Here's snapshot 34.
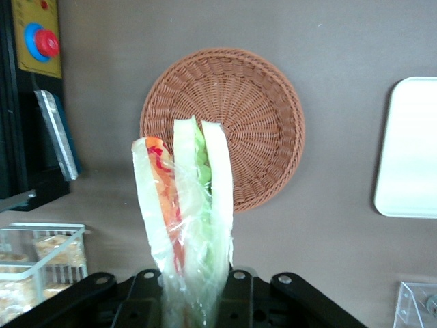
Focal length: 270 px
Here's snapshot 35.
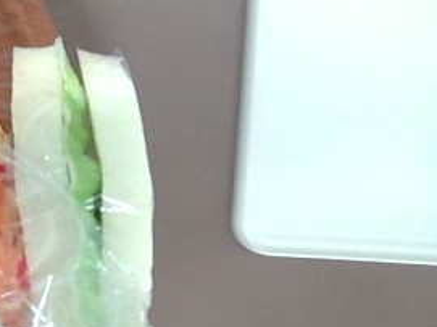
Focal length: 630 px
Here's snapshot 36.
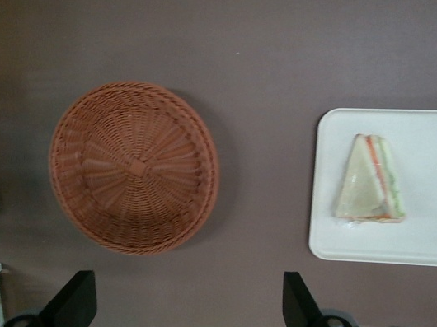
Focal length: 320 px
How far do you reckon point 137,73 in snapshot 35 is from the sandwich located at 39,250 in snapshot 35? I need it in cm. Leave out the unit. 45.8
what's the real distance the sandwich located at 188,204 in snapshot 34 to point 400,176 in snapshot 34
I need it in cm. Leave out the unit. 53.0
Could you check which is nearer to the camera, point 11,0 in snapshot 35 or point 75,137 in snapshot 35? point 75,137 in snapshot 35
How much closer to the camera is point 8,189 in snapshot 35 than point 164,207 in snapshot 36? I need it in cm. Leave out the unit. 44.5
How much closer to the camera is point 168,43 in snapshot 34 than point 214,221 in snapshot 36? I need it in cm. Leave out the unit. 9.2
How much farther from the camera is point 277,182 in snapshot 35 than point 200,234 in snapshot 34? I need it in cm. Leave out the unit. 47.7
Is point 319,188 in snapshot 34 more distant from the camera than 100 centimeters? no
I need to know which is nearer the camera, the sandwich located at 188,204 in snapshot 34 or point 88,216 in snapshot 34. sandwich located at 188,204 in snapshot 34
